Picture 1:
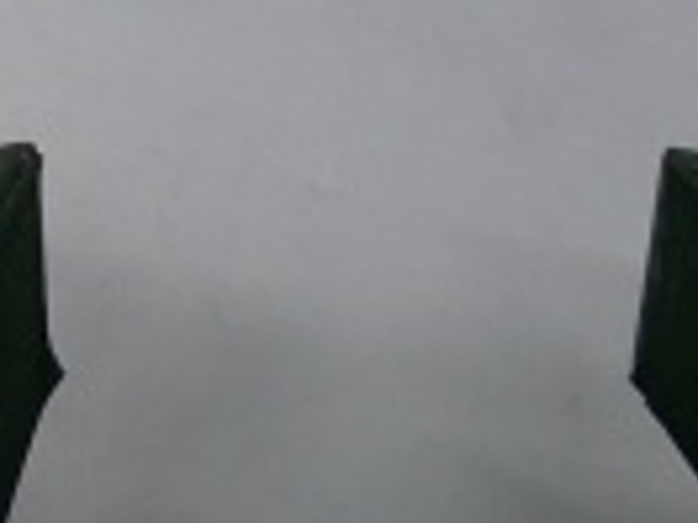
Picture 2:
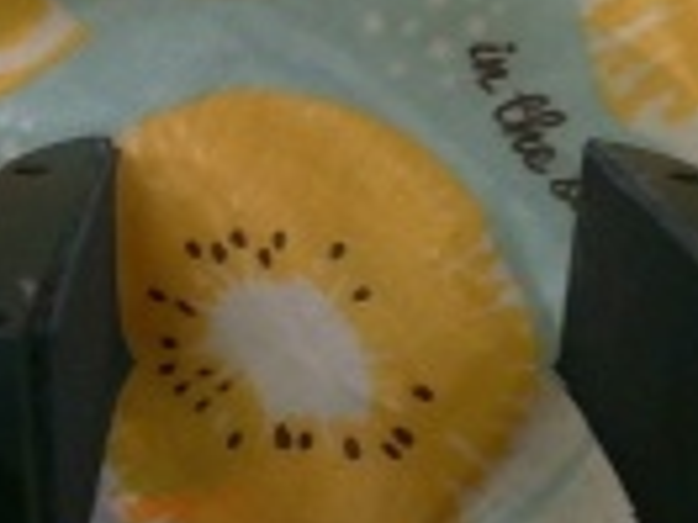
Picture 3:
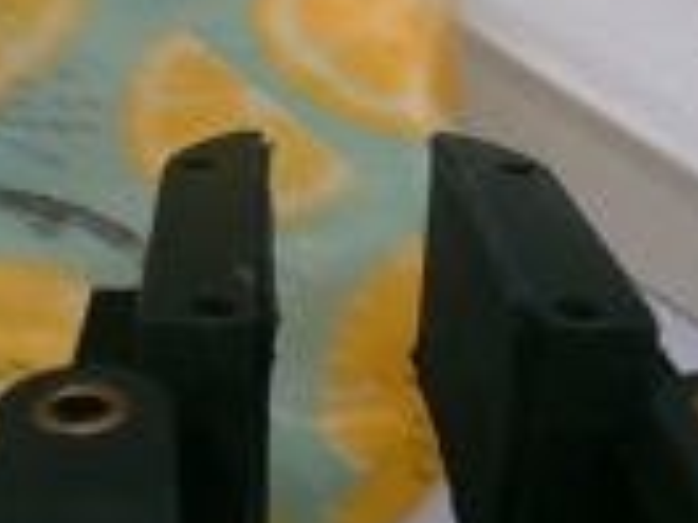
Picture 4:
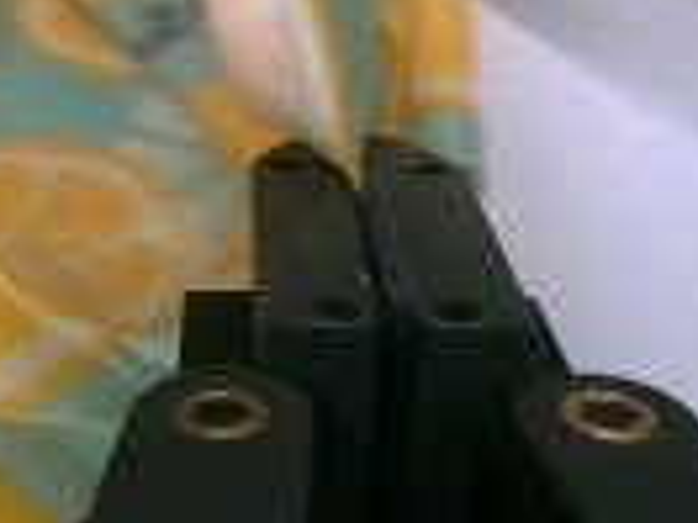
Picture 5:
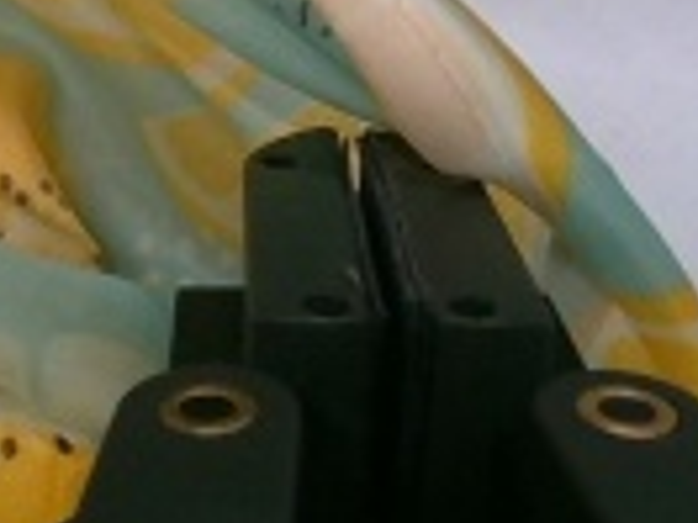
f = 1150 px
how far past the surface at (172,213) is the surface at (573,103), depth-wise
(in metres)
0.027 m
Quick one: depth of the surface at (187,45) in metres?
0.100 m
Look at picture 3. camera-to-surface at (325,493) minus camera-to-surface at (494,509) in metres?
0.027 m
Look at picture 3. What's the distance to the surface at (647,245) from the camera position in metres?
0.196 m
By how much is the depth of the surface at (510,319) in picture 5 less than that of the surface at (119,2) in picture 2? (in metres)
0.043 m
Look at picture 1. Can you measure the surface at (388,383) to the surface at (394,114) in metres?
0.038 m
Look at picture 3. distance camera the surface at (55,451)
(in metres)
0.068 m
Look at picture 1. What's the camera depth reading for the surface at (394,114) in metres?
0.148 m
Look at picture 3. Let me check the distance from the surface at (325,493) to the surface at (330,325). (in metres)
0.020 m
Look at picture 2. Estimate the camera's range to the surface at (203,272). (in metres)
0.110 m
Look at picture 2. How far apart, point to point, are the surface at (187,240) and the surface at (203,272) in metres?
0.004 m
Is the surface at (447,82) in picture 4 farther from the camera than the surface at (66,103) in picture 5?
yep
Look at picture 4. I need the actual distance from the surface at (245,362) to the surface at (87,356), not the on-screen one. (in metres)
0.035 m
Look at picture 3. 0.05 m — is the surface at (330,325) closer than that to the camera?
nope
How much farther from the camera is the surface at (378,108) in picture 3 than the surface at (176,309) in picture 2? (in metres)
0.036 m
